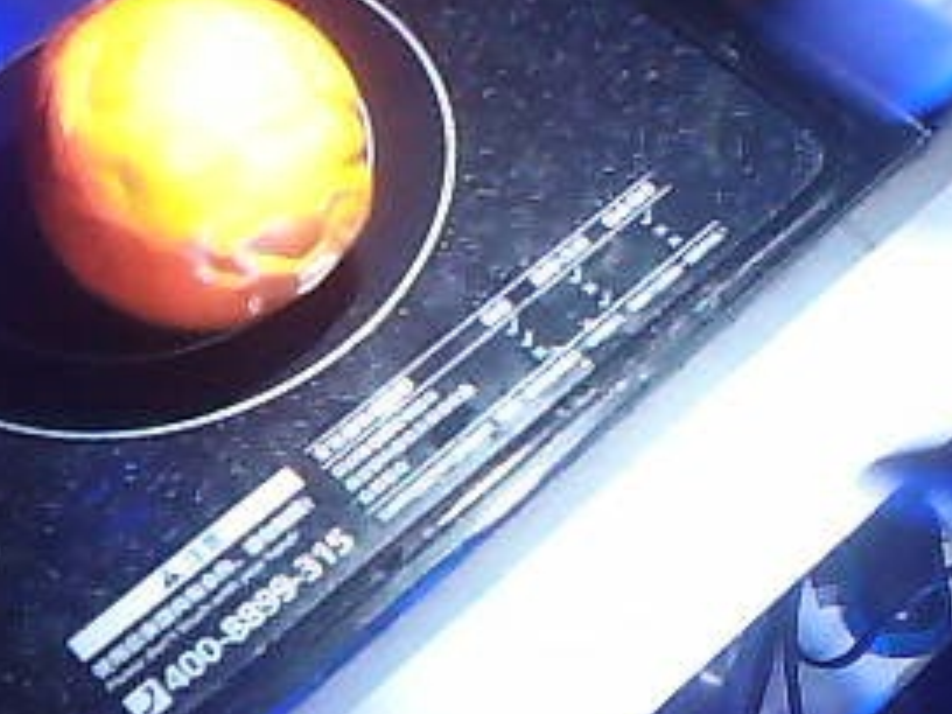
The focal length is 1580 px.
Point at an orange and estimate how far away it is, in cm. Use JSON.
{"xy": [201, 180], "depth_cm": 32.8}
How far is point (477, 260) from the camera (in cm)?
39.4
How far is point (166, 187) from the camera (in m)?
0.327
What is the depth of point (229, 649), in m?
0.345
